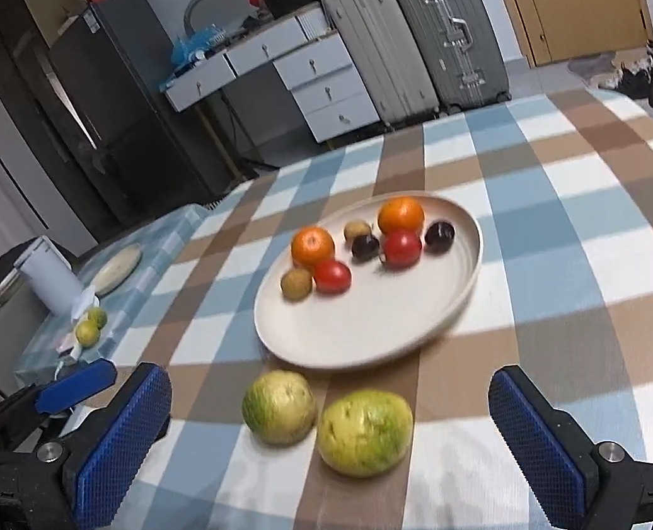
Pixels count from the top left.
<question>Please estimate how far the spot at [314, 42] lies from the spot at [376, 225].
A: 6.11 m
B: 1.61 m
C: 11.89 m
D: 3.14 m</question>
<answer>B: 1.61 m</answer>
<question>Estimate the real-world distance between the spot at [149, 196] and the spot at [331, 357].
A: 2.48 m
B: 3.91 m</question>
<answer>A: 2.48 m</answer>
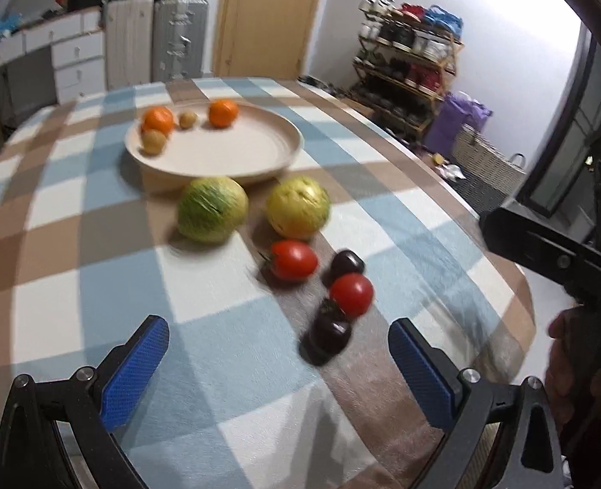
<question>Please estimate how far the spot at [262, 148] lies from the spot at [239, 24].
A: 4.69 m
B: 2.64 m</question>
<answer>B: 2.64 m</answer>
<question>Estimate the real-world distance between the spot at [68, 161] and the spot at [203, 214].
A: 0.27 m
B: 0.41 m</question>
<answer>A: 0.27 m</answer>
